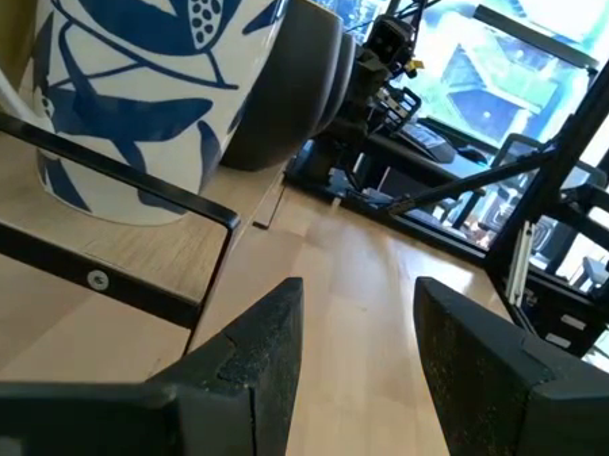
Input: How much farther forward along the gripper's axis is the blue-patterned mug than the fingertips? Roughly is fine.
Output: 2 inches
